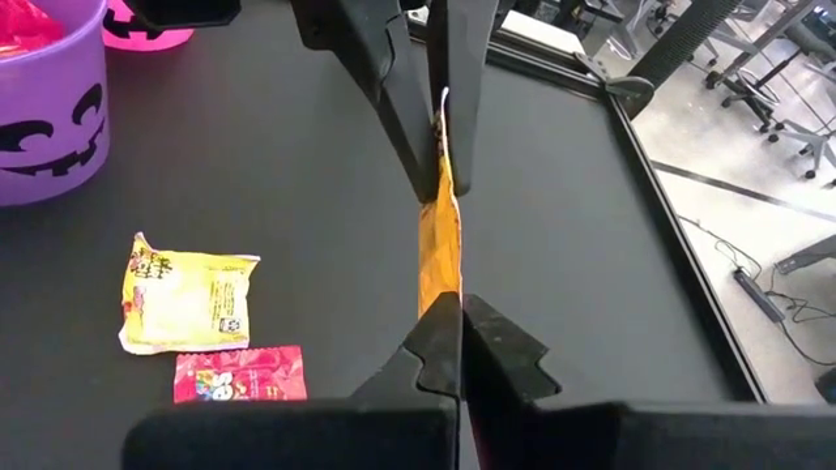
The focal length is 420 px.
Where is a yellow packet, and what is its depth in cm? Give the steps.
Location: (184, 287)
Edges: (181, 350), (193, 253)
Size in the image = √((193 − 181)² + (350 − 253)²) = 98 px
Real size ≈ 6.1 cm
Depth = focal length × real size ÷ size in the image = 420 × 6.1 ÷ 98 = 26.1 cm
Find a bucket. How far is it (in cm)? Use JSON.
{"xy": [54, 84], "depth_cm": 21.4}
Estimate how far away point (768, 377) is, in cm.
179.0
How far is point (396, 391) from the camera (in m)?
0.060
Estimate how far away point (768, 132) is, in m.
3.438
